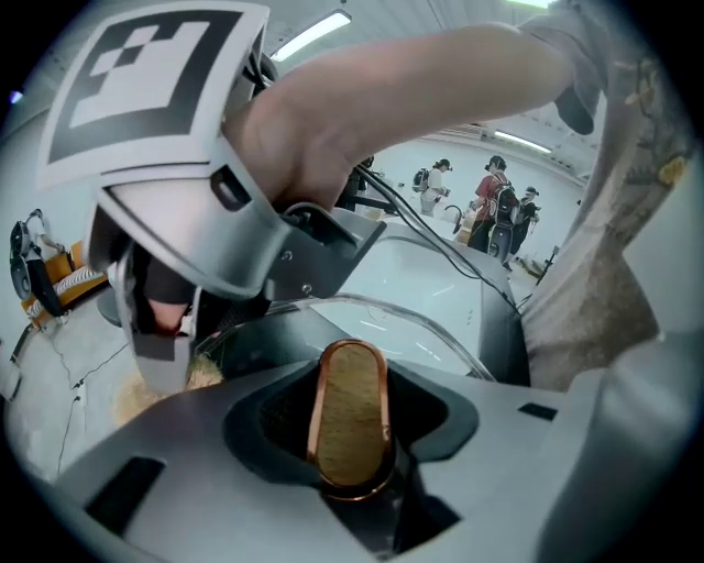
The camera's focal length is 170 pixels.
the knob seen at x=350, y=414 vs the lid seen at x=424, y=329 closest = the knob
the surface at x=492, y=286 camera depth = 33.0 cm
the knob seen at x=350, y=414 to the lid seen at x=424, y=329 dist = 17.6 cm
the surface at x=284, y=331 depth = 17.9 cm
